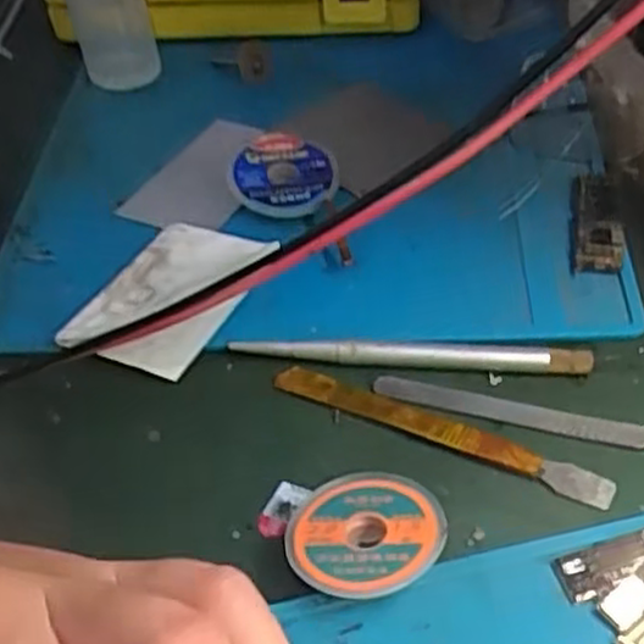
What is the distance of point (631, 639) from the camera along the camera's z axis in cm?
22.1

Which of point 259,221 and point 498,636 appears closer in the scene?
point 498,636

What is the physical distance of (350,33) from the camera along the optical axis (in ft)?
1.558

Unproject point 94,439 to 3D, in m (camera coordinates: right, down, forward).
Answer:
(-0.076, 0.041, 0.310)

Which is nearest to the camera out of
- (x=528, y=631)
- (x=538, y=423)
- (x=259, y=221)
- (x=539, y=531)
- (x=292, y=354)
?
(x=528, y=631)

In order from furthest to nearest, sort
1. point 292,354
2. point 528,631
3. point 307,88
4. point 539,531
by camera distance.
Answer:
1. point 307,88
2. point 292,354
3. point 539,531
4. point 528,631

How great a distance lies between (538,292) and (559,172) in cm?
5.9

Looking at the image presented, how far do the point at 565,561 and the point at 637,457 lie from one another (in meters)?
0.052

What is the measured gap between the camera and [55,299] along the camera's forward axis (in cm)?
35.1

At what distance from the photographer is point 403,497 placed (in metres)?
0.257

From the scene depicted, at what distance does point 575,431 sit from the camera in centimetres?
28.2

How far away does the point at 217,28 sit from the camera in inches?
19.05

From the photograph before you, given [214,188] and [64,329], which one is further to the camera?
[214,188]

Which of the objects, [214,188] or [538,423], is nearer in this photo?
[538,423]

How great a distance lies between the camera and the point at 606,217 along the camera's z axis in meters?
0.350

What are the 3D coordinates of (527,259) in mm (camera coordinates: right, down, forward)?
(81, -25, 345)

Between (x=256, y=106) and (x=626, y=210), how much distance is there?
0.184 m

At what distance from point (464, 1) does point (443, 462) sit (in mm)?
293

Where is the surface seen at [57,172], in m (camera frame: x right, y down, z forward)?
(-0.112, -0.063, 0.410)

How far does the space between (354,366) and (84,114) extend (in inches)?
8.56

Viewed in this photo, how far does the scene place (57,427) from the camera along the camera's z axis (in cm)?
31.3

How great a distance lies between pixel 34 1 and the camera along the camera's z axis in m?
0.506

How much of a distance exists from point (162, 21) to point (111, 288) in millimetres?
198
